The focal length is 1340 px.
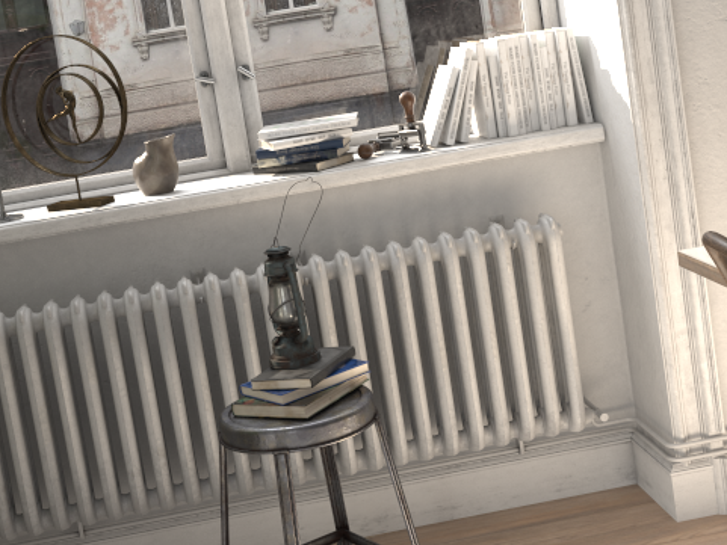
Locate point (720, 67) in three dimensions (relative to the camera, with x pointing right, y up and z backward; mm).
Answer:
(825, 477, -3113)

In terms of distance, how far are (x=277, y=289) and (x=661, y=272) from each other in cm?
94

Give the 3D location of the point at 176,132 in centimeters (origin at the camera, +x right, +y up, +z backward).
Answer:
(-49, 37, -346)

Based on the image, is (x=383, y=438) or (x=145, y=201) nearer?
(x=383, y=438)

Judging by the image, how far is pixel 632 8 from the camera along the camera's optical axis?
3.05 meters

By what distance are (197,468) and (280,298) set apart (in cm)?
74

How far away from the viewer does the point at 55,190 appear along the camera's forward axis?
135 inches

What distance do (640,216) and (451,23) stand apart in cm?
75

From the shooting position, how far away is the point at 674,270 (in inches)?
125

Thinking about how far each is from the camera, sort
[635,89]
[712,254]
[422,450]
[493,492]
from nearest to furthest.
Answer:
[712,254]
[635,89]
[422,450]
[493,492]

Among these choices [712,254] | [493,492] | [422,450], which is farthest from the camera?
[493,492]

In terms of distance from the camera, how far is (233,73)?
3407mm

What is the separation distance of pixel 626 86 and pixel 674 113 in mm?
125

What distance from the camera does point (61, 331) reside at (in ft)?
10.3

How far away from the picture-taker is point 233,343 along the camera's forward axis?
334 cm

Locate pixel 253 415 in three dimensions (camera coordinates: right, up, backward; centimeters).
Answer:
(-23, -30, -281)

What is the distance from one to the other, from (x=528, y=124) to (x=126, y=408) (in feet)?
3.96

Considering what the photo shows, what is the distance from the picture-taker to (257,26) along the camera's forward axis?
3.44 metres

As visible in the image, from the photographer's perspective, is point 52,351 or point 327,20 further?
point 327,20

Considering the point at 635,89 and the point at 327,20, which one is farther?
the point at 327,20

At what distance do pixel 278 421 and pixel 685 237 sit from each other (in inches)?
42.2

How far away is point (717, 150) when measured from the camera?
315 centimetres

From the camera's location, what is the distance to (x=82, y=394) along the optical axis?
3.30 metres
